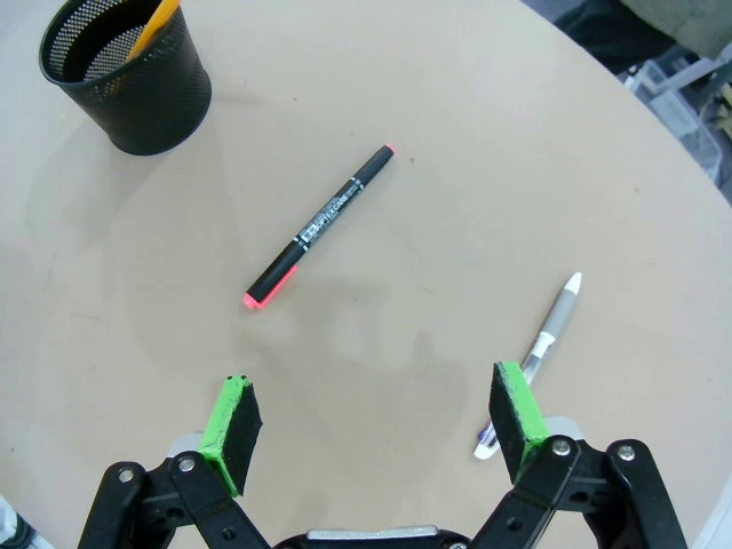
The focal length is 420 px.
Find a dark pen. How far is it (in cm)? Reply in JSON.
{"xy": [318, 227], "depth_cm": 24.0}
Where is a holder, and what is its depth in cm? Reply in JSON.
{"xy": [127, 74], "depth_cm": 15.5}
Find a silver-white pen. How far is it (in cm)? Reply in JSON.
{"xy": [538, 356], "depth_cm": 25.4}
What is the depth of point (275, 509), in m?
0.23
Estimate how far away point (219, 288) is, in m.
0.24
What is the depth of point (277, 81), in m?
0.25
